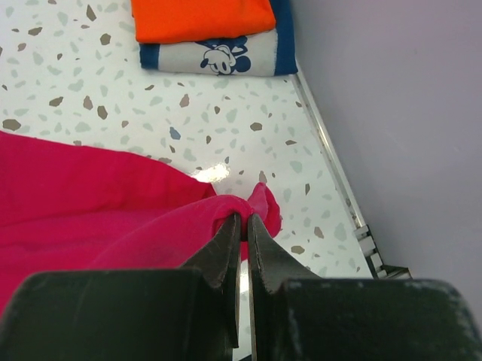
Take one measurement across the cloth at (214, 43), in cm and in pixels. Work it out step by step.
Actual span ≈ 22.8 cm
Endpoints: (140, 51), (293, 36)
Apparent span = √((293 - 140)² + (51 - 36)²) = 154 px
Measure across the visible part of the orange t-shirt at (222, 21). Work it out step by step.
Actual span ≈ 19.8 cm
Endpoints: (135, 21), (275, 21)
Apparent span = 275 - 135 = 140 px
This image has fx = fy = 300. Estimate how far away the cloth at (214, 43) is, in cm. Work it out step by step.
Depth = focal length · actual span / apparent span = 300 · 22.8 / 154 = 44.4 cm
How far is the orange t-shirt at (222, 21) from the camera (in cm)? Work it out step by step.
Depth = focal length · actual span / apparent span = 300 · 19.8 / 140 = 42.4 cm
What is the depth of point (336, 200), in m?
0.465
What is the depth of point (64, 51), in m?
0.413
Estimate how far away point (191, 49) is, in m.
0.415
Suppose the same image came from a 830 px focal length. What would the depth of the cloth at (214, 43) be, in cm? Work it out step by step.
Depth = focal length · actual span / apparent span = 830 · 22.8 / 154 = 122.9 cm
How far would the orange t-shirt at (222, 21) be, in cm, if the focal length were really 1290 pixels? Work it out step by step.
Depth = focal length · actual span / apparent span = 1290 · 19.8 / 140 = 182.4 cm
